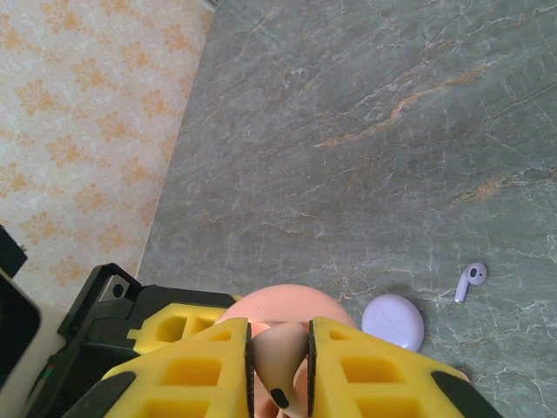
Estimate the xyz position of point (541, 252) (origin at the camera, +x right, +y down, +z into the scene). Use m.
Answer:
(0.171, 0.030, 0.222)

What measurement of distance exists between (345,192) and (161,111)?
507 millimetres

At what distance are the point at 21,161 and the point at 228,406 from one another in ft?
2.194

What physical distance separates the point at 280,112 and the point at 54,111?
41.3 centimetres

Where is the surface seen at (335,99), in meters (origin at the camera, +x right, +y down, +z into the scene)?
(0.060, -0.120, 0.382)

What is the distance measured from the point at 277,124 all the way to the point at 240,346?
39.6 centimetres

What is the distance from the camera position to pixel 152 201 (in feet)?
2.363

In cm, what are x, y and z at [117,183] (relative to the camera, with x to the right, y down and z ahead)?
(-32.4, -4.5, 66.8)

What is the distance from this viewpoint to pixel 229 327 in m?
0.082

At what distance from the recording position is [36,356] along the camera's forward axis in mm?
124

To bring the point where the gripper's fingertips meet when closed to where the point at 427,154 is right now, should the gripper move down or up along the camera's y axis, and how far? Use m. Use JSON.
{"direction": "up", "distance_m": 0.080}

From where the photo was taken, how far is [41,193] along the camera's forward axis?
1.922 feet

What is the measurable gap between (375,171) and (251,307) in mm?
252

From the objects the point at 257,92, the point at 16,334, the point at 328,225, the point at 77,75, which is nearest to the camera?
the point at 16,334

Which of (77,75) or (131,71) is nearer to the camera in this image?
(77,75)

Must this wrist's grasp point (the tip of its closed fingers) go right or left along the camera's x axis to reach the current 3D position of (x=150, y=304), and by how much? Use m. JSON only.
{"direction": "left", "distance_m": 0.051}

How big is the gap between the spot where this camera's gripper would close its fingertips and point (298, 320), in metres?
0.006

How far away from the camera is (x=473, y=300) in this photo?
24.3 cm

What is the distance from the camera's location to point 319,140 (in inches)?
15.14

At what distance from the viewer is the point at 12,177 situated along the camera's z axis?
1.824 feet

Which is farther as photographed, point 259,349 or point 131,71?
point 131,71

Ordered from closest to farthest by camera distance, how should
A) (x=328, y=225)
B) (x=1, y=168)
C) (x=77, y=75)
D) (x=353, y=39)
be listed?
(x=328, y=225)
(x=353, y=39)
(x=1, y=168)
(x=77, y=75)

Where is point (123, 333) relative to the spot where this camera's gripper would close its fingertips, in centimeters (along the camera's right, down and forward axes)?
(-5.8, 1.1, 3.0)

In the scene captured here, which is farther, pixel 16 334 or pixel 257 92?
pixel 257 92

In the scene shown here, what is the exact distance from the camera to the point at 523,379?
214 millimetres

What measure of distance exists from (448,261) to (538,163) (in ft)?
0.302

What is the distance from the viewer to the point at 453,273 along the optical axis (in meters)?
0.256
